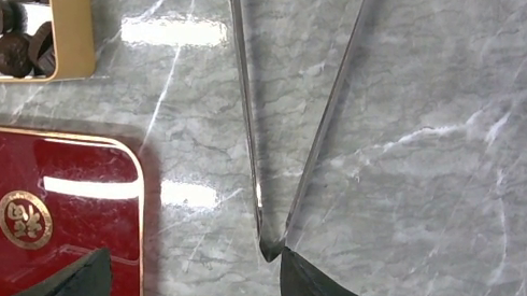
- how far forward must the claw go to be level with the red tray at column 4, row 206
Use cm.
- Looks like 15.9 cm.
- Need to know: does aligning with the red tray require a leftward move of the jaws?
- Yes.
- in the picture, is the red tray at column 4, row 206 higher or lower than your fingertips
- The red tray at column 4, row 206 is higher in the picture.
